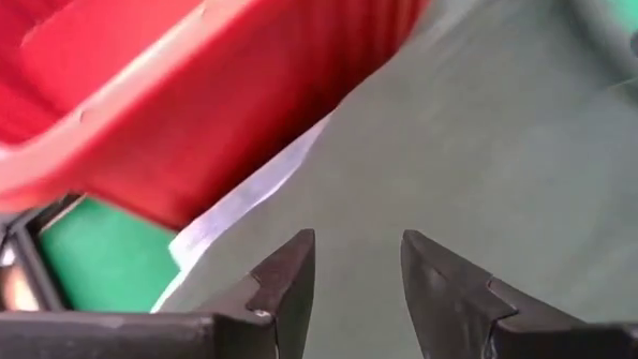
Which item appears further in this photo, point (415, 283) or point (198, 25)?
point (198, 25)

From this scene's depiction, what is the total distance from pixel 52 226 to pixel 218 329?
0.412 metres

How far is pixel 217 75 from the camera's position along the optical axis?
17.5 cm

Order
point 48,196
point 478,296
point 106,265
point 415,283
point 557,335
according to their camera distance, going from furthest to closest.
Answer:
point 106,265 → point 48,196 → point 415,283 → point 478,296 → point 557,335

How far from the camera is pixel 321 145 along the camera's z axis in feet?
0.682

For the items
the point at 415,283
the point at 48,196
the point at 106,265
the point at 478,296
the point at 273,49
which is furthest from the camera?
the point at 106,265

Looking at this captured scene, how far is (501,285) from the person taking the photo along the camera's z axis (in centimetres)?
6.8

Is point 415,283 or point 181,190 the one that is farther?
point 181,190

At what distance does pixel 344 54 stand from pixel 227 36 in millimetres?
125

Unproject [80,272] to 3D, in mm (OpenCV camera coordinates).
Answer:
(-226, 88, 322)

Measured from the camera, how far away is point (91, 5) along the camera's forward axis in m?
0.398

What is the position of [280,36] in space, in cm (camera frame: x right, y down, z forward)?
(-2.1, -7.8, 19.1)

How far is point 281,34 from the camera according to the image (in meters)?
0.190

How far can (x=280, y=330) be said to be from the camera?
6.1cm

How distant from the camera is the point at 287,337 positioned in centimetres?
6.8

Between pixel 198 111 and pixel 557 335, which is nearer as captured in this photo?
pixel 557 335

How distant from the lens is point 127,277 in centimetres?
31.4

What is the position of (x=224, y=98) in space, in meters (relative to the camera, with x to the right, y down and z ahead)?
(-0.052, -0.045, 0.192)

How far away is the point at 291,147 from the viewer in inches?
9.05

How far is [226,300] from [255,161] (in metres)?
0.202

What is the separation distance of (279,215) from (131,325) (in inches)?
6.19

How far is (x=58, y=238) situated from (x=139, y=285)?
0.112m
